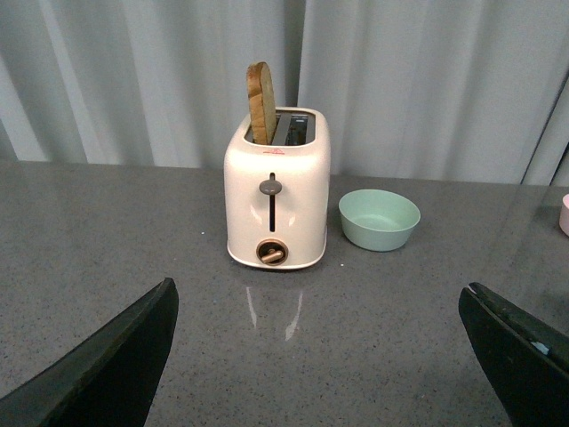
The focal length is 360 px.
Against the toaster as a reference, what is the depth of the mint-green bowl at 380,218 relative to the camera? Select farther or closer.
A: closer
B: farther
B
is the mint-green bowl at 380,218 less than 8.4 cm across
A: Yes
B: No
B
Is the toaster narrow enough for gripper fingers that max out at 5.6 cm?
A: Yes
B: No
B
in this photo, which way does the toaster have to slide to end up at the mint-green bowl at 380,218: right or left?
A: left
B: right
B
